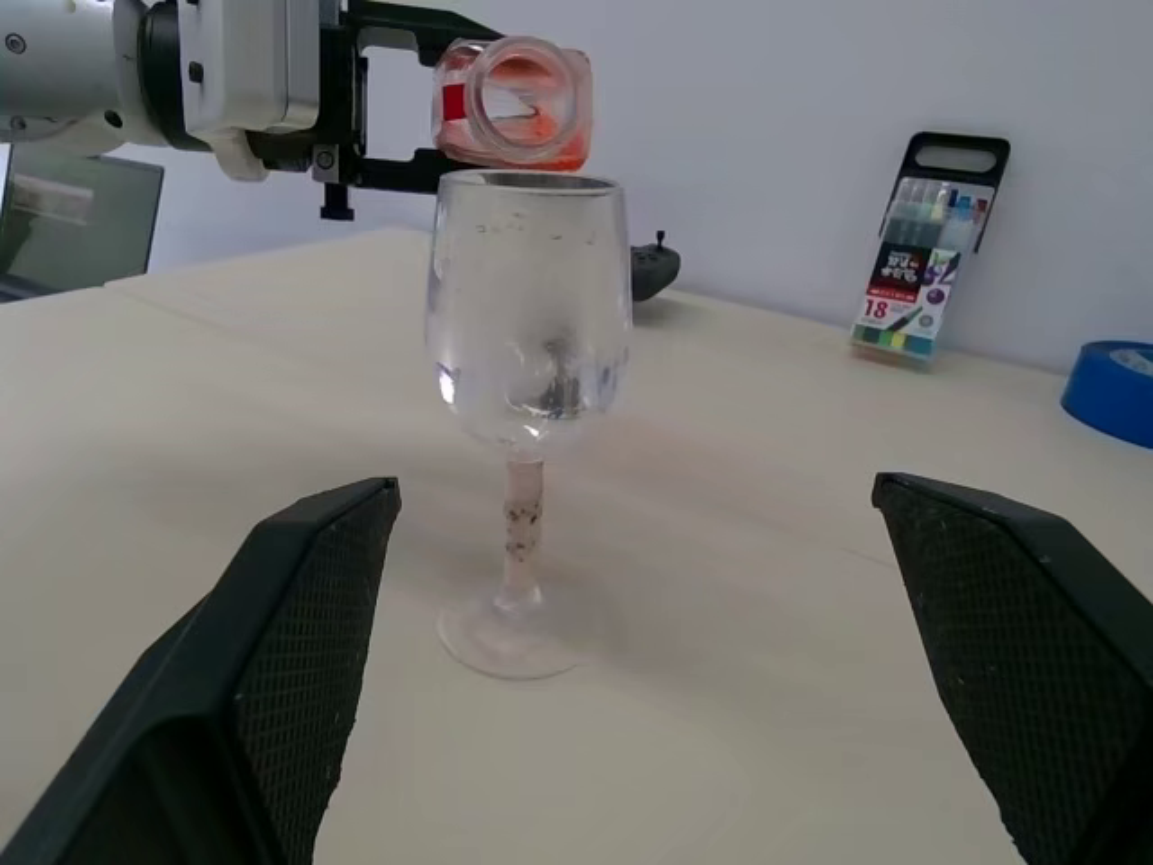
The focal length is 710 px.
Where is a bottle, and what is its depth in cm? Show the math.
Pixel: (514, 94)
Endpoints: (435, 97), (591, 106)
Size in the image = sqrt((591 - 435)**2 + (106 - 97)**2) = 156 px
Physical size ~ 5.9 cm
Distance from the camera = focal length * physical size / size in the image = 710 * 5.9 / 156 = 26.9 cm
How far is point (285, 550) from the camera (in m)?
0.073
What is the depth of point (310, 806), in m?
0.070
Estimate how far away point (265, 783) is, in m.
0.062
